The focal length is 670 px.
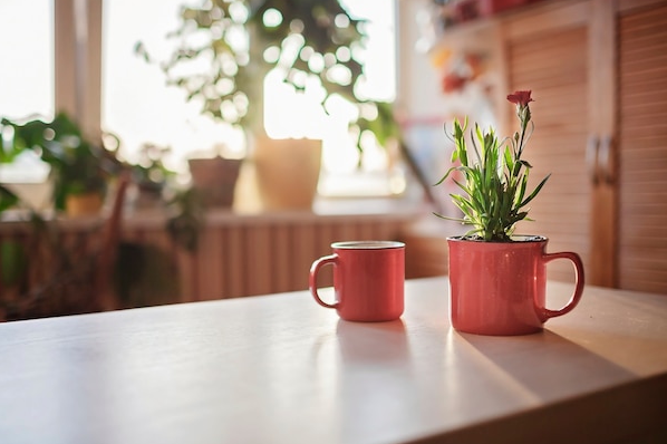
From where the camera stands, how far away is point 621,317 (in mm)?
823

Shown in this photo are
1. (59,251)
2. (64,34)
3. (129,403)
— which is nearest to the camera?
(129,403)

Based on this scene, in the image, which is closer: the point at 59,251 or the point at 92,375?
the point at 92,375

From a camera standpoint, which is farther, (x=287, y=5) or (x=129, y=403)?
(x=287, y=5)

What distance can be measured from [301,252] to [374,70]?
970 millimetres

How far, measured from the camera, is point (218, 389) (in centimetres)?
55

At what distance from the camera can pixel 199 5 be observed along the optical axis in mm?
2210

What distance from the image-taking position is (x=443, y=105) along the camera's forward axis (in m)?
2.71

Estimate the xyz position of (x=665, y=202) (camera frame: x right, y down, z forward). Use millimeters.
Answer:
(775, -46, 1566)

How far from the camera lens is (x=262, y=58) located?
2139 mm

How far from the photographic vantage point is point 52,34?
88.9 inches

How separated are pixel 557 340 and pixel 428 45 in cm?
171

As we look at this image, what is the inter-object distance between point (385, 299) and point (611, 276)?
1062 millimetres

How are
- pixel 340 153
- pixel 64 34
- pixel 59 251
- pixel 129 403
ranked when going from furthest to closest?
pixel 340 153, pixel 64 34, pixel 59 251, pixel 129 403

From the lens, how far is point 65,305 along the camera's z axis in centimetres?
167

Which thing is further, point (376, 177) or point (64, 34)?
point (376, 177)

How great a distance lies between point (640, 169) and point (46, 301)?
4.79 feet

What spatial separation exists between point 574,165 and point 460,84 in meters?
0.68

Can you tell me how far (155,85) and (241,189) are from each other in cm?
48

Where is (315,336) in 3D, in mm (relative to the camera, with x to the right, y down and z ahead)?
(-20, 127, 750)

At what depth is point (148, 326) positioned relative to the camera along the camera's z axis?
2.67 ft

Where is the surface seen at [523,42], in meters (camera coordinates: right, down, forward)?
(0.54, -0.51, 1.90)

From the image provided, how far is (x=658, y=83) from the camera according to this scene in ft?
5.14
